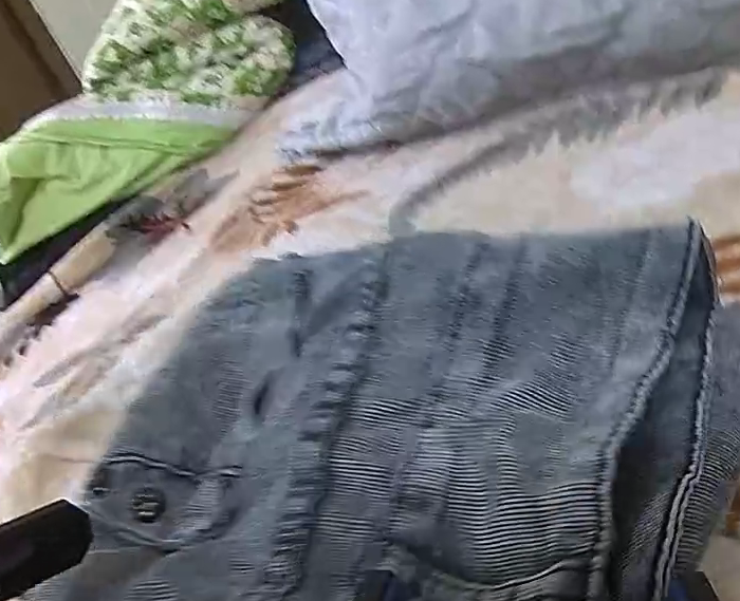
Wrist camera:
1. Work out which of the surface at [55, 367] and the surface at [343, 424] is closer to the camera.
The surface at [343, 424]
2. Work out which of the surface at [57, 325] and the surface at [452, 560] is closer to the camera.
The surface at [452, 560]
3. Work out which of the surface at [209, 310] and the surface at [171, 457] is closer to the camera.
The surface at [171, 457]
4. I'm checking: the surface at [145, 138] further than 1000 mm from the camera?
No
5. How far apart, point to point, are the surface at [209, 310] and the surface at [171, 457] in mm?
79 mm
